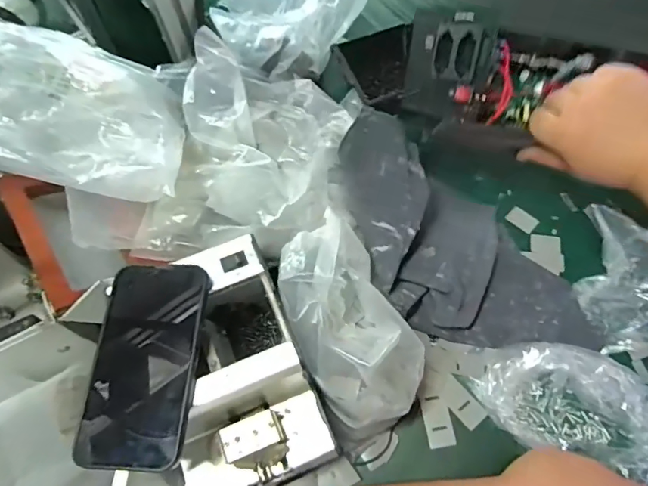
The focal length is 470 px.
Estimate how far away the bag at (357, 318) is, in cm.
41.2
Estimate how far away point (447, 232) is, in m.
0.457
